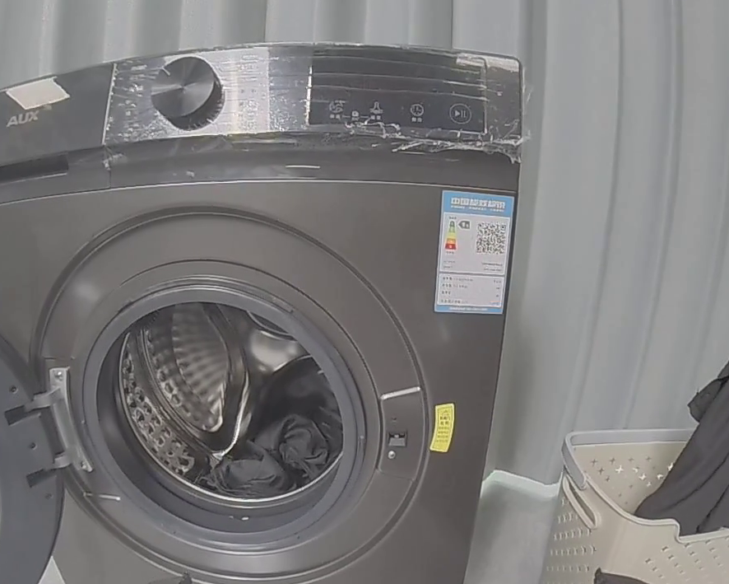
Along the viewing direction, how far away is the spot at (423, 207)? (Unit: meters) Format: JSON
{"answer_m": 0.381}
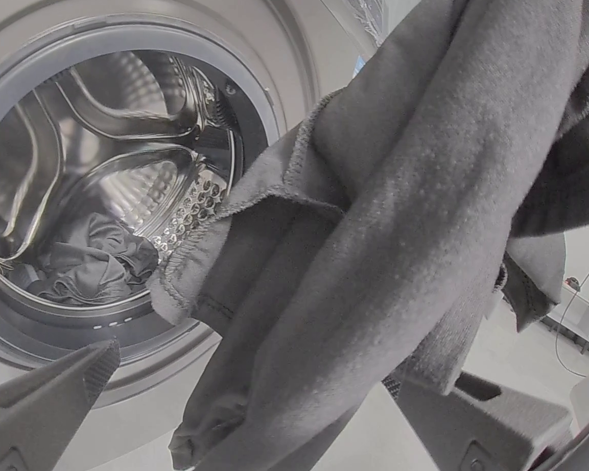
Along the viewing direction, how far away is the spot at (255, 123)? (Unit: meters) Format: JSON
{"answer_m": 0.246}
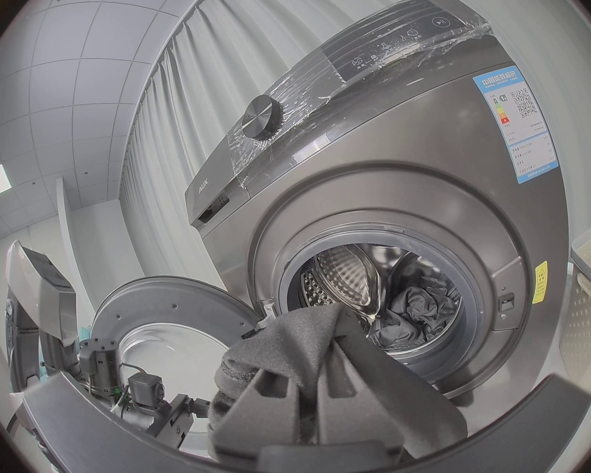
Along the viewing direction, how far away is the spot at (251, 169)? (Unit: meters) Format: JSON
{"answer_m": 0.242}
